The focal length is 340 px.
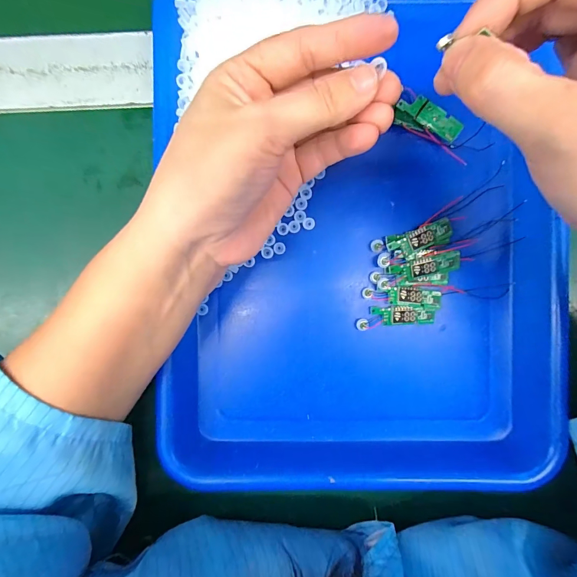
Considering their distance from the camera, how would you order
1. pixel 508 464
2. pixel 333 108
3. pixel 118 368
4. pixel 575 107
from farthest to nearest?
pixel 508 464 > pixel 118 368 > pixel 333 108 > pixel 575 107

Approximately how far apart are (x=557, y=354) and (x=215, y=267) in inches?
8.21

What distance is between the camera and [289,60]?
5.80 inches

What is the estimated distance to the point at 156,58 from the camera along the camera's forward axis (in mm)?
206

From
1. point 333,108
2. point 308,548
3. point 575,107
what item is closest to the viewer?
point 575,107

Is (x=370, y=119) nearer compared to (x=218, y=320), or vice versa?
(x=370, y=119)

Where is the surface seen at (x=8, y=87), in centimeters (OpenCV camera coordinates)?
(-19.2, -13.8, 23.4)

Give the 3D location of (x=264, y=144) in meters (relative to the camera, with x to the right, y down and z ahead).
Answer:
(-0.009, -0.055, 0.131)

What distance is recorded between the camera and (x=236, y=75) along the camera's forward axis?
0.481ft

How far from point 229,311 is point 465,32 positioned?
0.186 metres

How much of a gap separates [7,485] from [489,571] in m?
0.237

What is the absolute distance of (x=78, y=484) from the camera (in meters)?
0.174

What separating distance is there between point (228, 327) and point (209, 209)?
114mm

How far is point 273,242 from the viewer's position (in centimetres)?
22.6

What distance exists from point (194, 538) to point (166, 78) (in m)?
0.270

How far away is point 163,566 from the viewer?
0.560ft

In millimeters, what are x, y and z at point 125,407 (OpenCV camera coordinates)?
(-89, 65, 187)

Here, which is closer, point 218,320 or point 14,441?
point 14,441

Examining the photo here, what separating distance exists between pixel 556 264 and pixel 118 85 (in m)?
0.306

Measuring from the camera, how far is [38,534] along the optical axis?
0.525ft

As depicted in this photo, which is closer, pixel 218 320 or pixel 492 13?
pixel 492 13

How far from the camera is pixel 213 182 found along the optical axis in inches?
5.17

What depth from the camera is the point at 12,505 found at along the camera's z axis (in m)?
0.161
